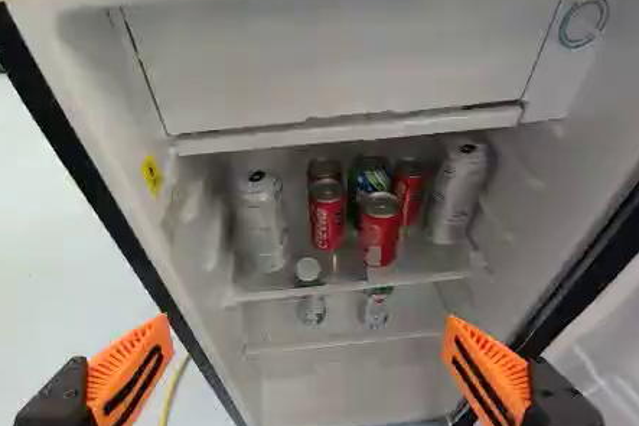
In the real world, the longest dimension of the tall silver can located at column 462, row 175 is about 15.9 cm.
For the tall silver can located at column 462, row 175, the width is 6.3 cm.
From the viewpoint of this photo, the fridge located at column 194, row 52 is 26.0 cm away.
